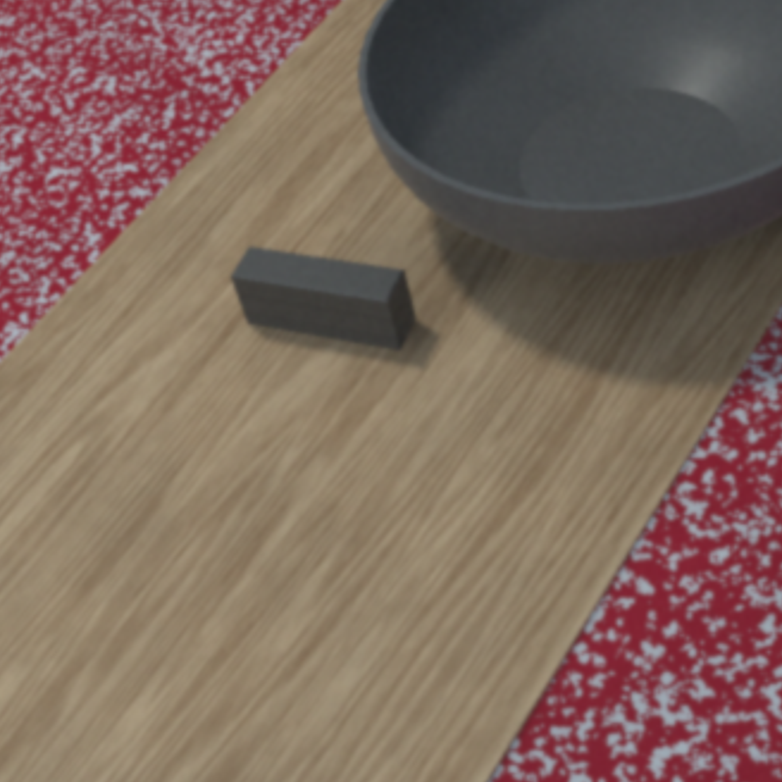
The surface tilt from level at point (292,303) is 90 degrees.
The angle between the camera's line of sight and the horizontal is 48 degrees.
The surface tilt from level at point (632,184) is 0 degrees.
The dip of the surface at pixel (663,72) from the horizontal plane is 27 degrees.
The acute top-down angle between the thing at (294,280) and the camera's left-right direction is 22 degrees.
